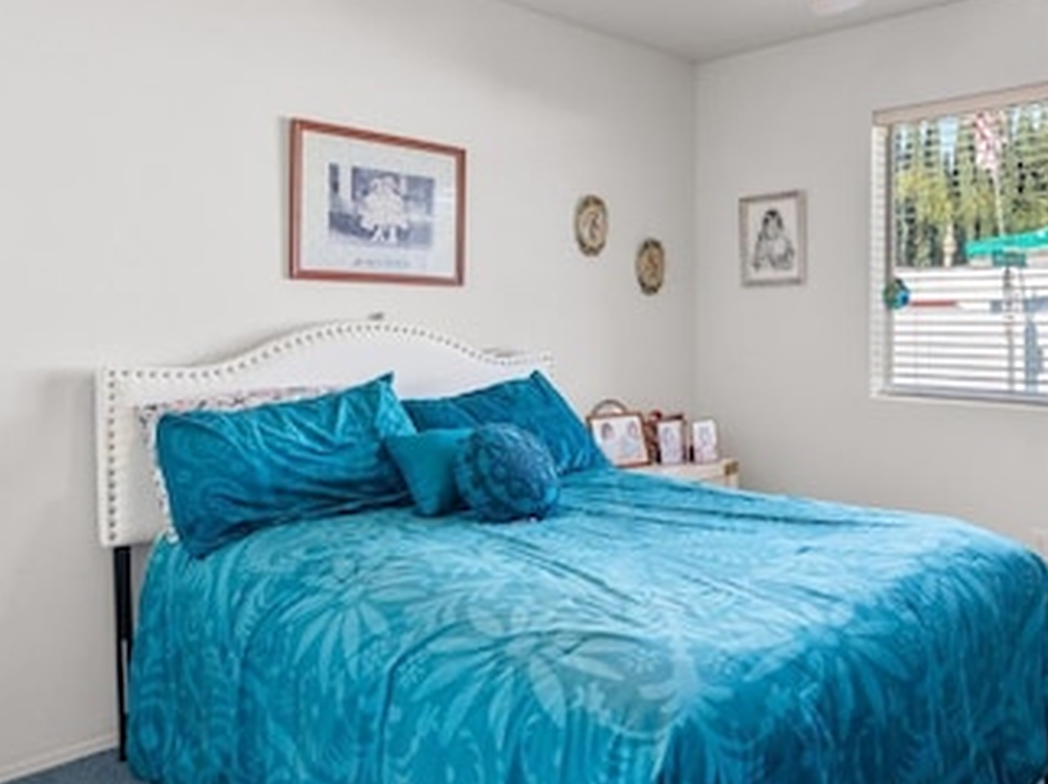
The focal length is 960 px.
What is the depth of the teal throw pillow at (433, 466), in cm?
272.1
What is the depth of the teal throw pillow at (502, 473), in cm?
265.4
